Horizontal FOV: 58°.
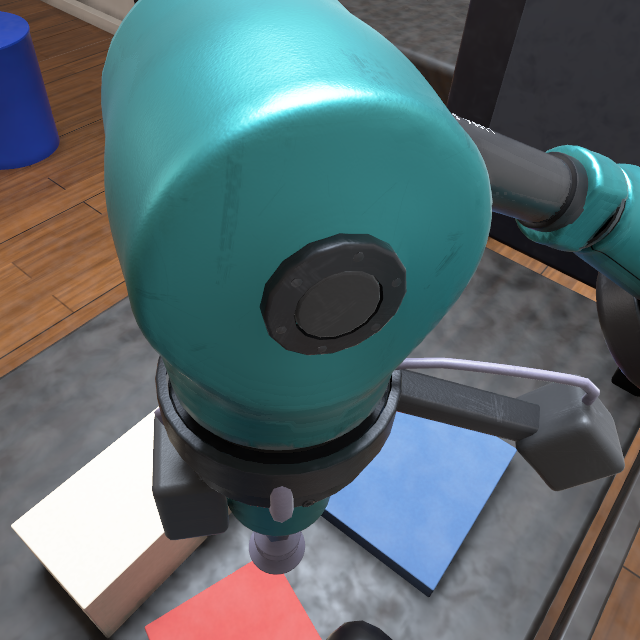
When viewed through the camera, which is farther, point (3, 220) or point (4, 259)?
point (3, 220)

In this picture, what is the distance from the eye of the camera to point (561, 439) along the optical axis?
165 mm

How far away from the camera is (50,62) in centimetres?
331.5

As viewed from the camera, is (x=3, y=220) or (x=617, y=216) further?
(x=3, y=220)

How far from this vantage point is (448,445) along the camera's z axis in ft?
2.630

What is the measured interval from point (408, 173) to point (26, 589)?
0.763 meters

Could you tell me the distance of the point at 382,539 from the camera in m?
0.707

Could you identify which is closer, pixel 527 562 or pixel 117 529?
pixel 117 529

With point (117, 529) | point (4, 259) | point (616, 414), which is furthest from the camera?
point (4, 259)

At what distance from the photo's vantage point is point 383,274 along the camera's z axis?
3.85 inches

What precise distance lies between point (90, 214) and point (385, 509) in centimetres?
207.9

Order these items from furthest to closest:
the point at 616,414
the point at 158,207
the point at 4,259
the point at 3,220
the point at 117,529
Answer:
the point at 3,220, the point at 4,259, the point at 616,414, the point at 117,529, the point at 158,207

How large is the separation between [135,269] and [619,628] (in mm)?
1715

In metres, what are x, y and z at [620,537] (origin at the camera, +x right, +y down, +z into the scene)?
(0.368, 0.266, 0.702)

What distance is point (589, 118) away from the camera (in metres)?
0.938

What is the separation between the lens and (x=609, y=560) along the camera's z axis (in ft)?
2.238

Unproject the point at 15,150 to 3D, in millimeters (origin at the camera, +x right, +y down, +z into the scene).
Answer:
(-1345, -748, 2531)

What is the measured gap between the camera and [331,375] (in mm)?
117

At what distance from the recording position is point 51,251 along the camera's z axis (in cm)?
223.0

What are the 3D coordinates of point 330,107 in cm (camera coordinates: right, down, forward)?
(0.1, -3.0, 8.1)

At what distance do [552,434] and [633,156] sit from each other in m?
0.929

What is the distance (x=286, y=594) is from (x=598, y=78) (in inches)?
34.41

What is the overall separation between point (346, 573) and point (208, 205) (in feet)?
2.307
